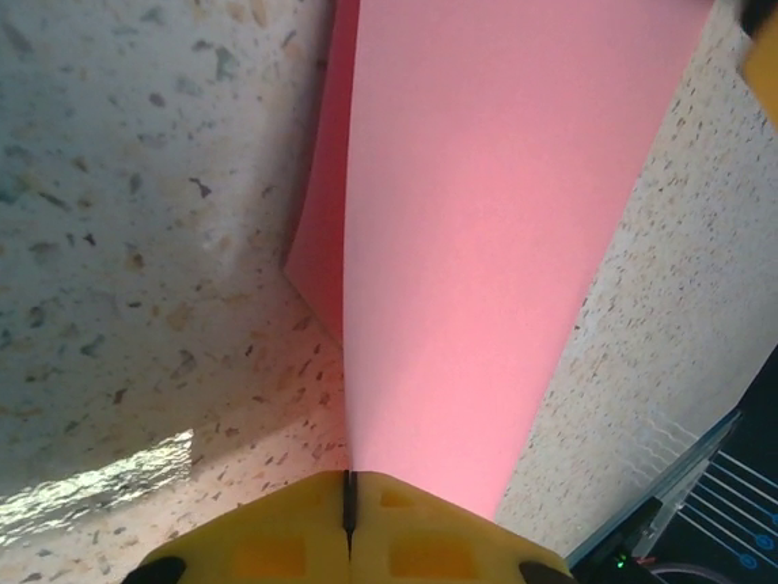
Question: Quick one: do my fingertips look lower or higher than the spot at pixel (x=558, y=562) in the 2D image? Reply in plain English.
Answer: In the 2D image, the fingertips appear higher than the spot at pixel (x=558, y=562).

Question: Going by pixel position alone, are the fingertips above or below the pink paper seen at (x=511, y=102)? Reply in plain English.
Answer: In the photo, the fingertips are below the pink paper seen at (x=511, y=102).

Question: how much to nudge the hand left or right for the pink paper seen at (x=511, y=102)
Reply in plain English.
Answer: Measured sideways from the fingers, the position of the pink paper seen at (x=511, y=102) is 2.9 centimeters right.

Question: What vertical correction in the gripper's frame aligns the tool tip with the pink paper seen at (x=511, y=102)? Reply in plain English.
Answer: The up/down move of the end effector in its own frame that lines it up with the pink paper seen at (x=511, y=102) is 6.2 centimeters up.

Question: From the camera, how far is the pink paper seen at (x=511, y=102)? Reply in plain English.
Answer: The range from the camera to the pink paper seen at (x=511, y=102) is 9.7 centimeters.

